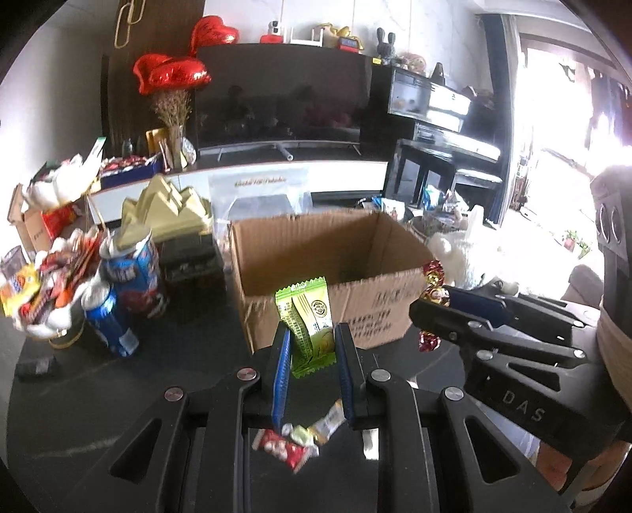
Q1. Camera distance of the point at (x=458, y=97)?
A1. 55.0 inches

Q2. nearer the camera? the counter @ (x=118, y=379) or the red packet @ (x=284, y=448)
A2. the red packet

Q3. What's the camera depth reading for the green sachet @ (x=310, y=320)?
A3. 4.5 inches

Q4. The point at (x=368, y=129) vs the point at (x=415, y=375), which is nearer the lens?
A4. the point at (x=415, y=375)

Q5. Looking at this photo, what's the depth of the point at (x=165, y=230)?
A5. 15.2 inches

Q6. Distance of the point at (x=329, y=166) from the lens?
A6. 54.3 inches

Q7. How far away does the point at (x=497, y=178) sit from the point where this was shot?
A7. 61.5 inches

